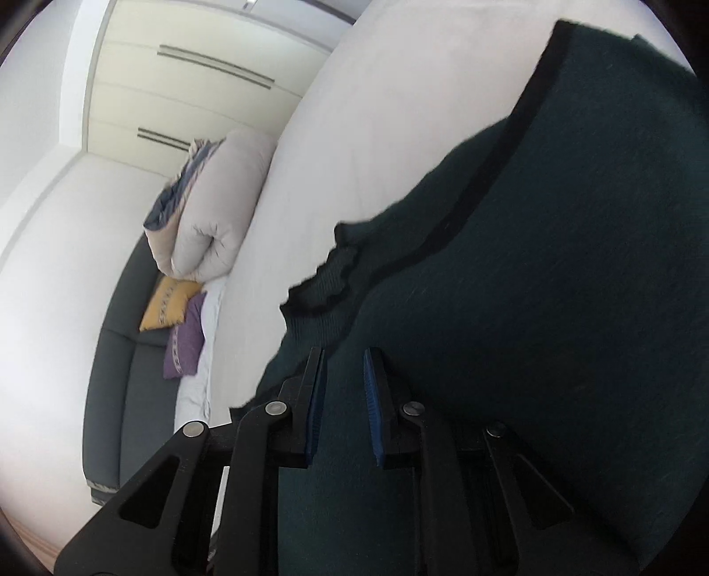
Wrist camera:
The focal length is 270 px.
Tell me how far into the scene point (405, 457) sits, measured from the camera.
60 millimeters
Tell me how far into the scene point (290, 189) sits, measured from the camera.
549 millimeters
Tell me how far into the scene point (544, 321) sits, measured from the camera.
75 millimeters
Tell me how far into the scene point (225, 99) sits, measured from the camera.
1692 millimeters
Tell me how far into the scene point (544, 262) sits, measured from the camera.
80 millimeters
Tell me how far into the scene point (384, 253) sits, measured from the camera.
167 millimeters
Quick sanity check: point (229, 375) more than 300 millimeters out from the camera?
yes
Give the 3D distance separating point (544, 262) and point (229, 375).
699 millimeters
